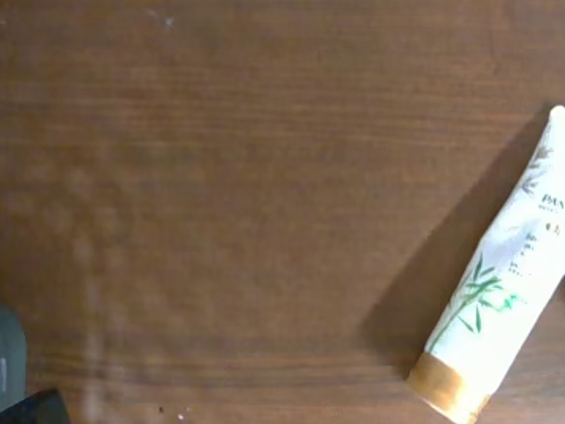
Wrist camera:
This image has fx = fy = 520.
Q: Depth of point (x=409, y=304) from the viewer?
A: Roughly 13.4 inches.
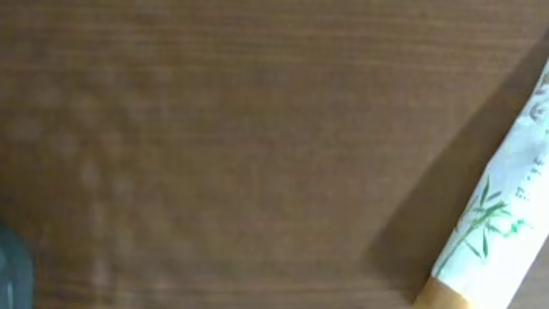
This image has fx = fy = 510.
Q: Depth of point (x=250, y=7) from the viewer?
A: Roughly 13.9 inches.
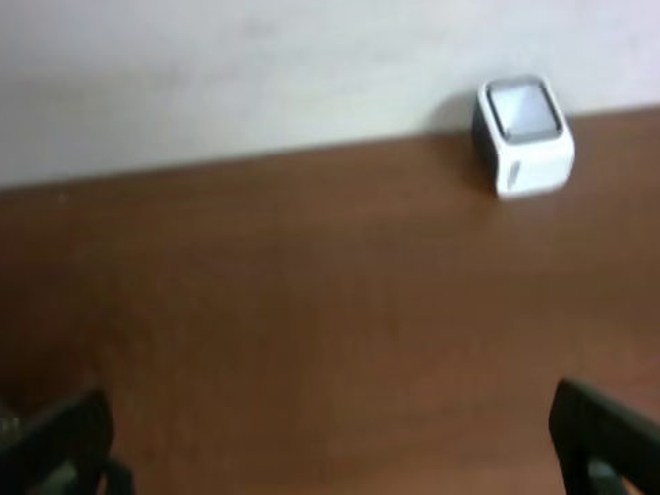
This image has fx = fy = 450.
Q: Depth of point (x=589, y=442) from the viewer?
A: Roughly 3.1 inches.
